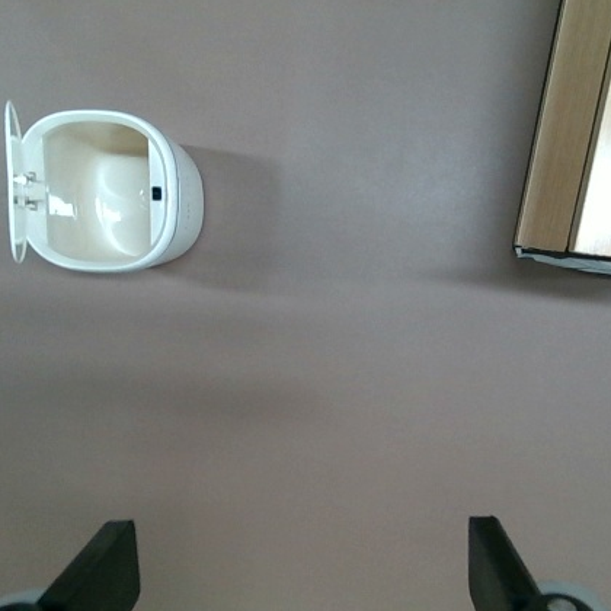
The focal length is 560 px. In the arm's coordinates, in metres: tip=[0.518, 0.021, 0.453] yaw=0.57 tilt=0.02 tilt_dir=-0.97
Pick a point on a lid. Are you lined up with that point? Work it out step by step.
Lid: at (19, 210)
Going straight down, the gripper lands at: (336, 308)
Gap right in the image ≈ -0.252 m
Gap up in the image ≈ 0.105 m
Image right, in the arm's axes = (cos(yaw), sin(yaw)) = (cos(0.57), sin(0.57)) = (0.842, 0.540)
Image up, in the arm's axes = (-sin(yaw), cos(yaw)) = (-0.540, 0.842)
Move = gap right × image right + gap up × image up = -0.252 × (0.842, 0.540) + 0.105 × (-0.540, 0.842) = (-0.269, -0.048) m
New position = tip + move = (0.518, 0.021) + (-0.269, -0.048) = (0.249, -0.027) m
Distance to move = √((-0.269)² + (-0.048)²) = 0.273 m
Lined up (within 0.02 m)? 0.273 ≥ 0.02, so no
